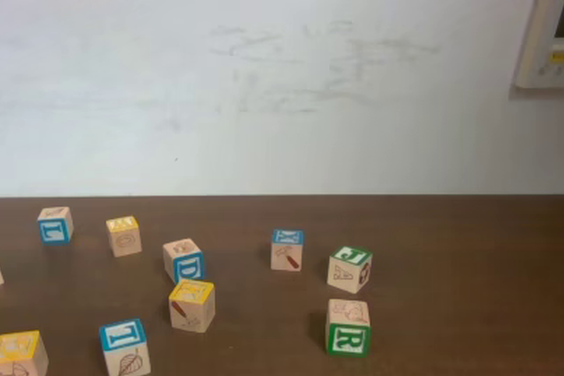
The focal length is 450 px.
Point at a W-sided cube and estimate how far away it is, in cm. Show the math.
Location: (346, 312)
Edges: (349, 301), (349, 355)
Span in pixels = 355 − 301 = 54 px
True span ≈ 4.1 cm
Depth = focal length × true span ÷ span in pixels = 450 × 4.1 ÷ 54 = 34.2 cm
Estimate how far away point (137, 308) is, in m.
0.405
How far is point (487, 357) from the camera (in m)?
0.343
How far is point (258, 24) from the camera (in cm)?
51.4
